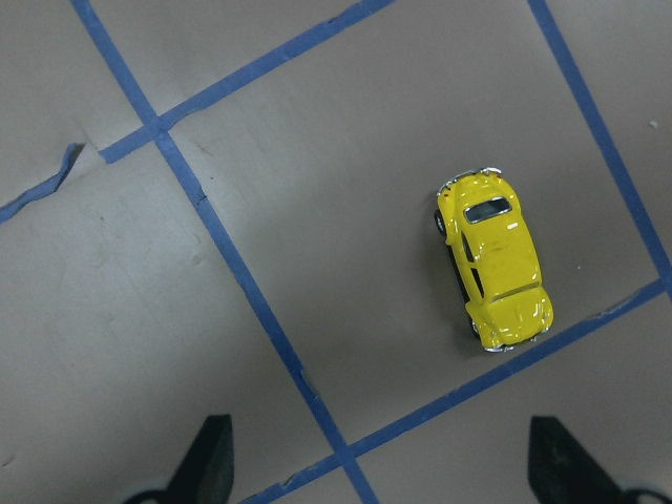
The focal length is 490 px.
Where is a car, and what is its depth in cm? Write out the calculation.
Pixel: (479, 219)
Edge pixels: (464, 174), (521, 342)
Apparent size = sqrt((521 - 464)^2 + (342 - 174)^2) = 177 px
Physical size: about 10.2 cm
Depth = focal length * physical size / apparent size = 490 * 10.2 / 177 = 28.2 cm
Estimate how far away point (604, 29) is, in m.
0.27
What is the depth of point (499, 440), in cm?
29.5
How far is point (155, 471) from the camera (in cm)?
28.7
